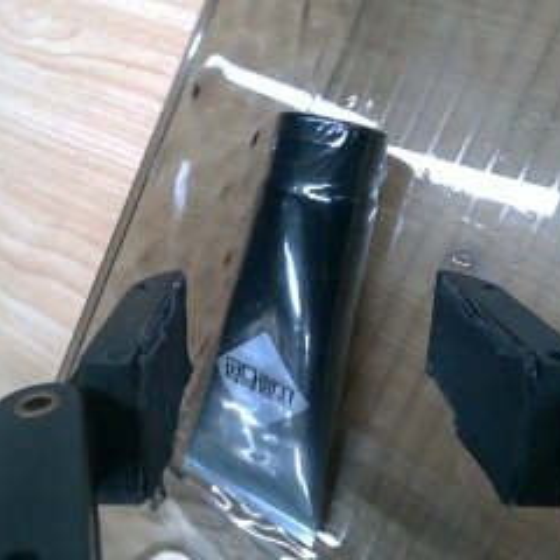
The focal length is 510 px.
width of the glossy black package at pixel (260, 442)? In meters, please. about 0.043 m
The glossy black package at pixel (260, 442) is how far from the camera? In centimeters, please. about 18.1 cm
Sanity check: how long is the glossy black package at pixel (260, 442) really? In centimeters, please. about 14.4 cm
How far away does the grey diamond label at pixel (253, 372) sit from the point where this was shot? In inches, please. about 6.9 in
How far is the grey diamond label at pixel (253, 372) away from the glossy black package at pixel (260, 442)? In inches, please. about 1.1 in
